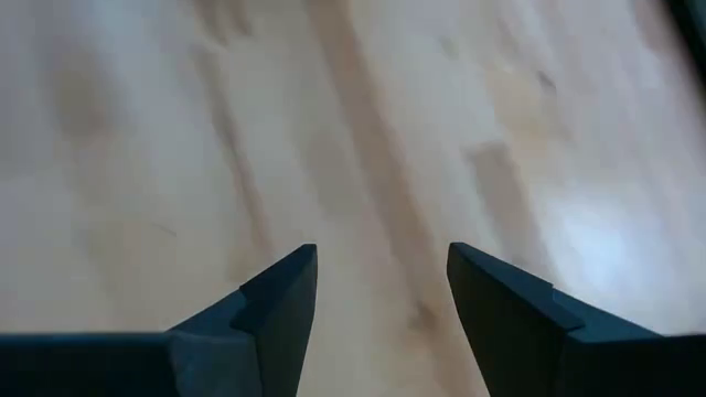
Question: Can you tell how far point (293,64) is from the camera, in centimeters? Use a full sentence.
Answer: Along the camera's viewing axis, point (293,64) is 26.1 centimeters out.

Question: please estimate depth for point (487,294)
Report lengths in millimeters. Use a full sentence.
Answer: From where the picture was taken, point (487,294) is about 81 millimeters away.

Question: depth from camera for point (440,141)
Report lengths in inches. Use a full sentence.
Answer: The z-distance from the camera to point (440,141) is 11.2 inches.

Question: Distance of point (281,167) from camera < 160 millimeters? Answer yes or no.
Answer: No.

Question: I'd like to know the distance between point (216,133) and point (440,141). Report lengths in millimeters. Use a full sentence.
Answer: The distance from point (216,133) to point (440,141) is 167 millimeters.

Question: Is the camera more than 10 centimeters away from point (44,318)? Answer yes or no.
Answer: Yes.

